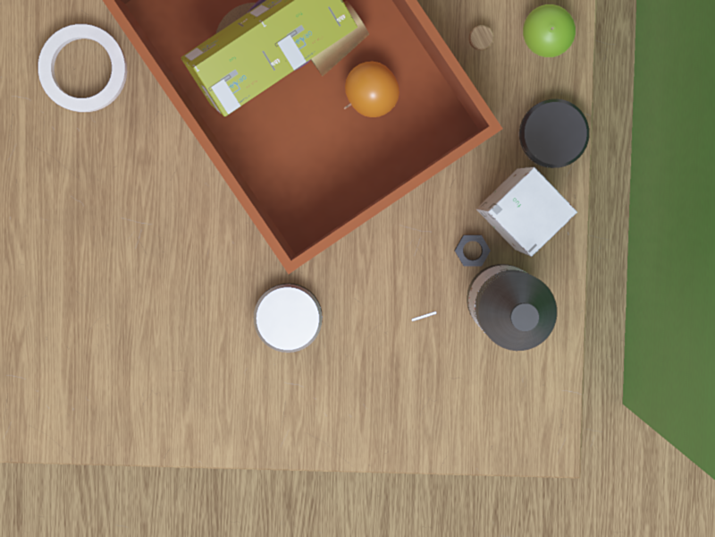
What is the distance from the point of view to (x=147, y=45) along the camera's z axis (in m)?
2.10

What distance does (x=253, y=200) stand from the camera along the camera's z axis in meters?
2.13

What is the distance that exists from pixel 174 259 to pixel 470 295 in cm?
37.6

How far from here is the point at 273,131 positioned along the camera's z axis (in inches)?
87.62

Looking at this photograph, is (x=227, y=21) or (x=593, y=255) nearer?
(x=227, y=21)

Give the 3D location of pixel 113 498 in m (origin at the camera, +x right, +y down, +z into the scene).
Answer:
(-0.429, 0.406, 3.138)

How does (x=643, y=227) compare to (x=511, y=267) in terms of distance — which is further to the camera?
(x=643, y=227)

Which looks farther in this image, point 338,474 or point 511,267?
point 338,474

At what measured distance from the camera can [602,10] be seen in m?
3.10

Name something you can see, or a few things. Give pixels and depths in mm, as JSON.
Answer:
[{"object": "can", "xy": [554, 133], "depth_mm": 2194}, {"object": "bottle", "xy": [511, 307], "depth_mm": 1951}]

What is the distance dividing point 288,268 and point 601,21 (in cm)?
122.8

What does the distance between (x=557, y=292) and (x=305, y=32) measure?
476 millimetres

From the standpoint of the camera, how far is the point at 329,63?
7.116ft

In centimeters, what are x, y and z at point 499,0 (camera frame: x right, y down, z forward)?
(17.7, -33.4, 222.1)

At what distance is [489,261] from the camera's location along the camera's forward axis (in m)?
2.24

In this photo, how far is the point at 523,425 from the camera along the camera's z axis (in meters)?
2.25

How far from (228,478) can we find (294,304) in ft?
3.28

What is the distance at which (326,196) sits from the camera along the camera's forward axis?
7.315 feet
